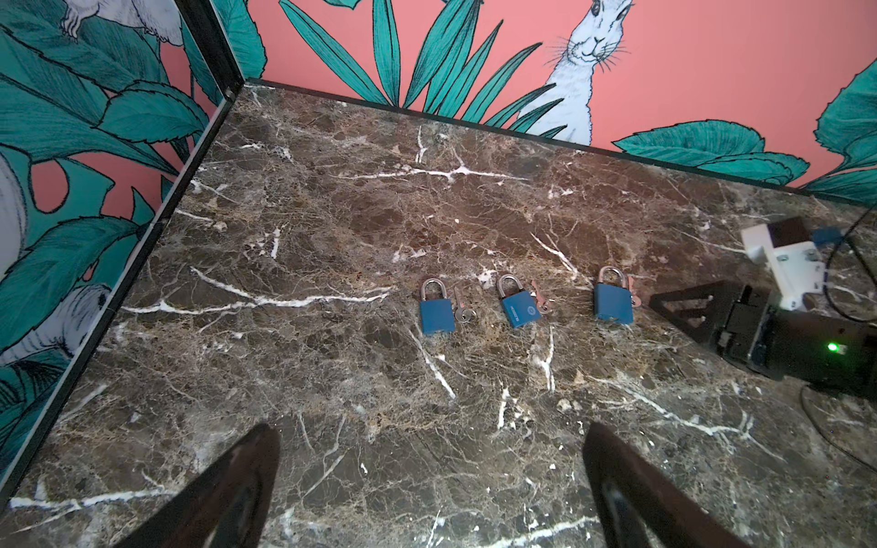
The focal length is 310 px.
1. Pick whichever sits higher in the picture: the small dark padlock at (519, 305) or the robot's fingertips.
the small dark padlock at (519, 305)
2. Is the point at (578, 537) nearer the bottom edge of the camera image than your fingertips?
yes
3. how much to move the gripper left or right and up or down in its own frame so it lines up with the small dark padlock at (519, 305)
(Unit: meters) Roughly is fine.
0.11 metres to the right, then 0.12 metres down
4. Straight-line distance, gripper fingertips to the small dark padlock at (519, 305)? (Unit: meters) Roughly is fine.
~0.30 metres
